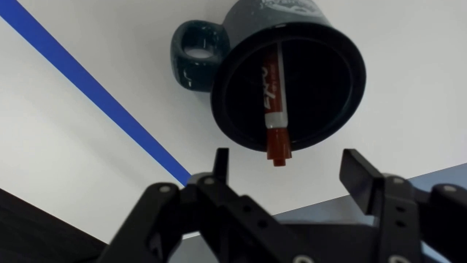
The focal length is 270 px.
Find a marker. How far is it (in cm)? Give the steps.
Pixel: (279, 152)
Endpoints: (264, 105), (286, 104)
Apparent size = sqrt((286 - 264)**2 + (105 - 104)**2) = 22 px
Actual size ~ 1.6 cm
Depth = focal length * actual size / apparent size = 270 * 1.6 / 22 = 19.6 cm
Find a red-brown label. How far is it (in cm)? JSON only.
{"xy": [271, 76], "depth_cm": 19.5}
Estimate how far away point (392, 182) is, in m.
0.121
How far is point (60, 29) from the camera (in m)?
0.235
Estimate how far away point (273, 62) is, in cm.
19.4
